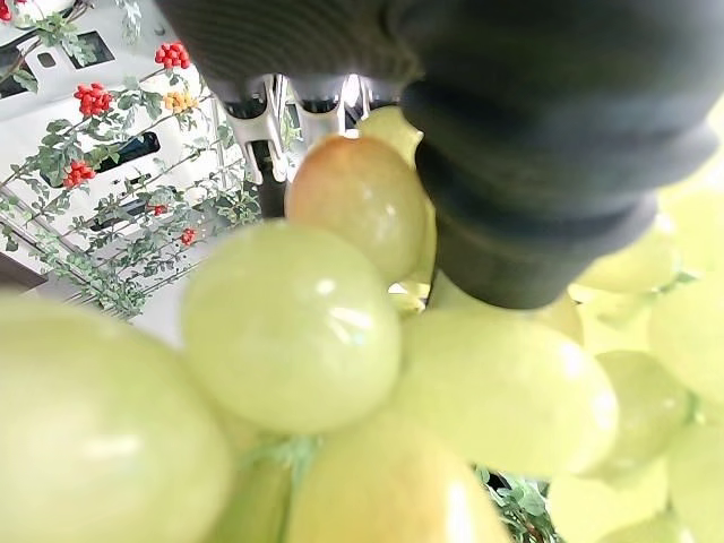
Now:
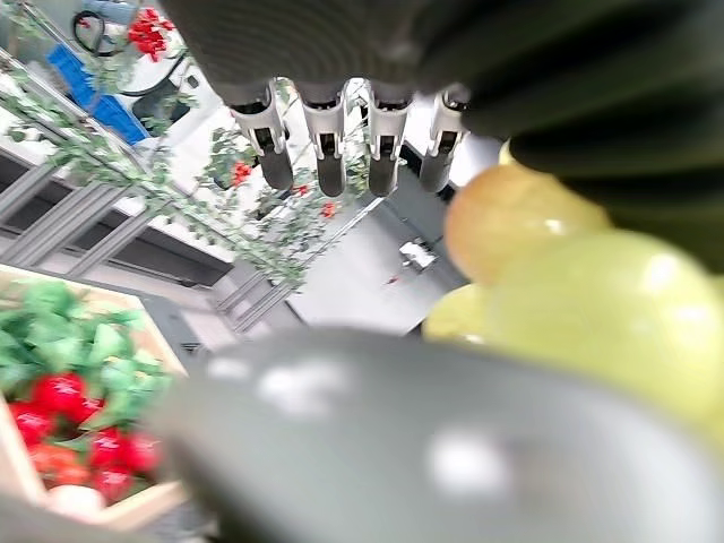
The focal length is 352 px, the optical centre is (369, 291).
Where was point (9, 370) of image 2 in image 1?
out of view
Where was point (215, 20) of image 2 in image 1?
on the gripper
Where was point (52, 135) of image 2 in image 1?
out of view
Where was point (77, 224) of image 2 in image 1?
out of view
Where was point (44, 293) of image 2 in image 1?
out of view
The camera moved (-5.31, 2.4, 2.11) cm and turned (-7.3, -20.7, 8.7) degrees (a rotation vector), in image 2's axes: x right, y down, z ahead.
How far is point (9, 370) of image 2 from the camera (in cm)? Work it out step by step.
Same point in image 1: out of view, so can't triangulate
Estimated depth ≈ 42.9 cm
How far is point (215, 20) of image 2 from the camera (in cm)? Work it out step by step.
Same point in image 1: it moves with the camera, so can't triangulate
Estimated depth ≈ 6.3 cm
